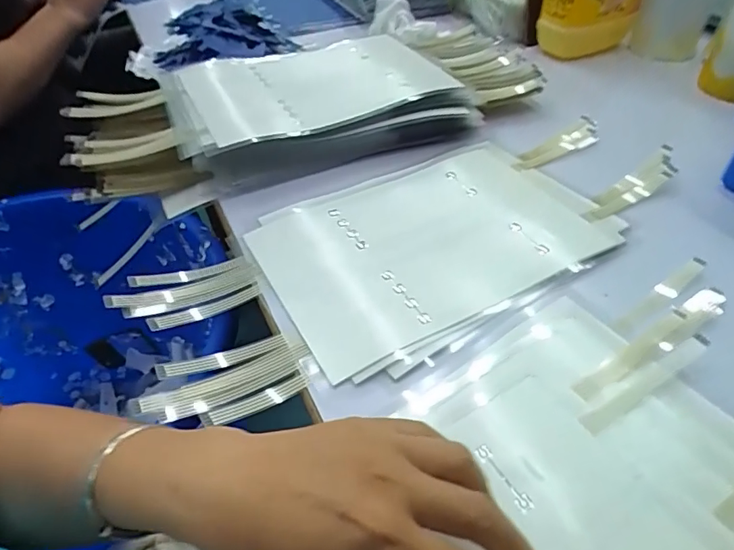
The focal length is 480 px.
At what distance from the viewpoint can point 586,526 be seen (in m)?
0.25

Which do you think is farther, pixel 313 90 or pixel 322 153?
pixel 313 90

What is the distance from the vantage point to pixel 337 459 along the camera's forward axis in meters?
0.22

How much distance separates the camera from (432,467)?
225mm

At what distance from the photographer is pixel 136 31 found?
0.77 metres

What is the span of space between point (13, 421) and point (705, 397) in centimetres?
43.3

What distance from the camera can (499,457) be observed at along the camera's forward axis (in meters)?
0.28

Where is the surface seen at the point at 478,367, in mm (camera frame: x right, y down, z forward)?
(73, 61, 318)

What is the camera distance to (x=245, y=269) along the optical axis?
380mm

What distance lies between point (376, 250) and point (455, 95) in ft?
0.71

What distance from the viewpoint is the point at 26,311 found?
31.89 inches

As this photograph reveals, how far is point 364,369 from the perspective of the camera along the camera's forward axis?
0.32m

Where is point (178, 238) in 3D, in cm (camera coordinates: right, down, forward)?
(-27.3, -5.3, 70.2)

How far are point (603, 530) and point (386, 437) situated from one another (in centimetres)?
12.6

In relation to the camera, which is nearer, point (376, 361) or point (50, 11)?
point (376, 361)

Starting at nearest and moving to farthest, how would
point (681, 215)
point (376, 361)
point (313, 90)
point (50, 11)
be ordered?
point (376, 361), point (681, 215), point (313, 90), point (50, 11)

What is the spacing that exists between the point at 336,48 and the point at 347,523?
0.55 metres

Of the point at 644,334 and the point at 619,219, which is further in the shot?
the point at 619,219

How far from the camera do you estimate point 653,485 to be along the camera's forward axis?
0.26 meters

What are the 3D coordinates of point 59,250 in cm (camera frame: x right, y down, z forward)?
(-48.9, -3.9, 77.1)

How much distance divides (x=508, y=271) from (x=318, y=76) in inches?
14.84

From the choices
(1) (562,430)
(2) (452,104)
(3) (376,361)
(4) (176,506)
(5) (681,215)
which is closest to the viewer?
(4) (176,506)

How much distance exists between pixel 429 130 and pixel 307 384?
0.31 meters
